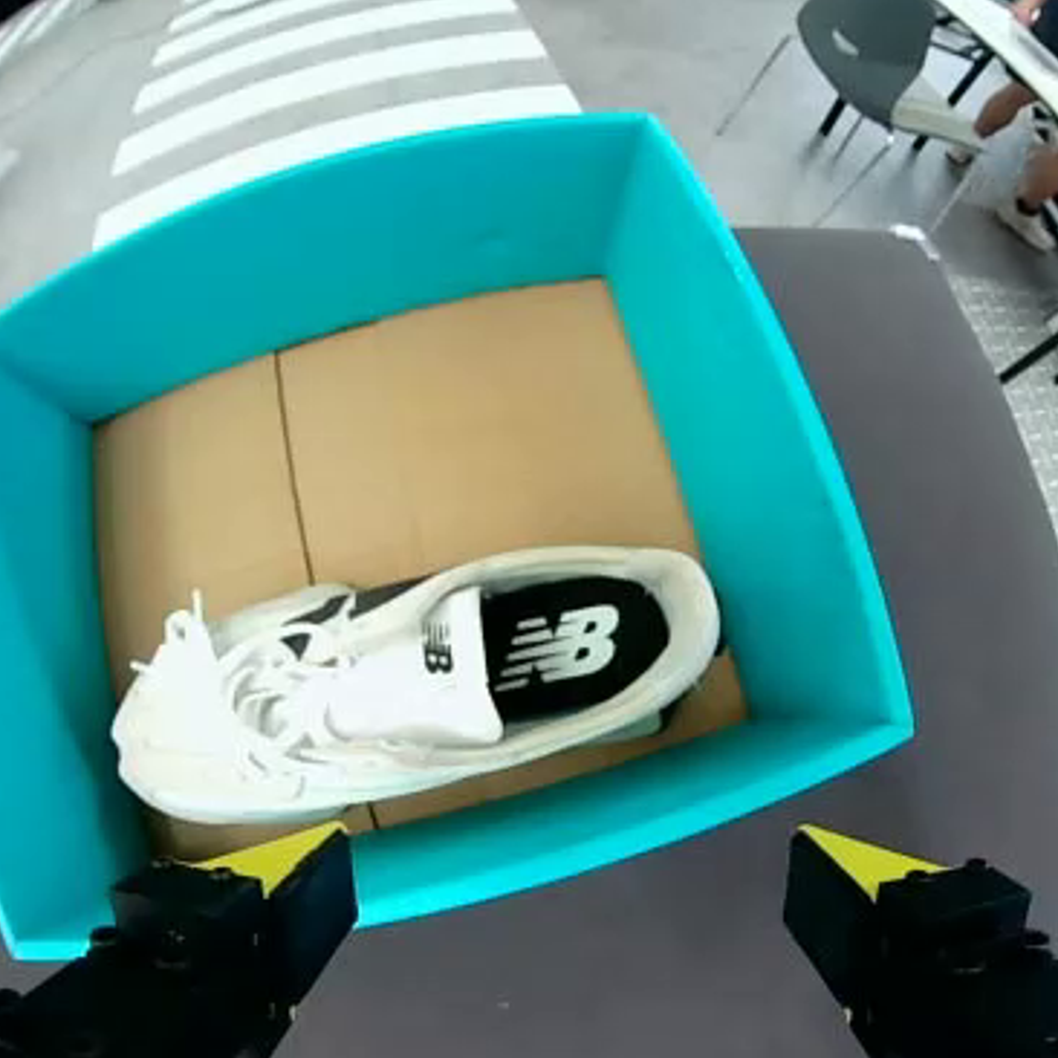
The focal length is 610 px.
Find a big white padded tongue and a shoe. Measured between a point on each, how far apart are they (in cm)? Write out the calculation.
Big white padded tongue: pixel (411, 686), depth: about 20.4 cm
Shoe: pixel (336, 698), depth: about 21.1 cm
Difference in the image plane: about 3.2 cm
Depth difference = 21.1 - 20.4 = 0.7 cm
Straight-line distance = sqrt(difference in the image plane^2 + depth difference^2) = sqrt(3.2^2 + 0.7^2) = 3.3 cm
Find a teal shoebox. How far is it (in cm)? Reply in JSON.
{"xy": [432, 221], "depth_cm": 25.5}
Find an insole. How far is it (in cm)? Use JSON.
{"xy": [568, 640], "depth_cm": 27.3}
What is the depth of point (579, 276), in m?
0.34
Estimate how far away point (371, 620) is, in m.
0.21
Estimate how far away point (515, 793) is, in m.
0.30
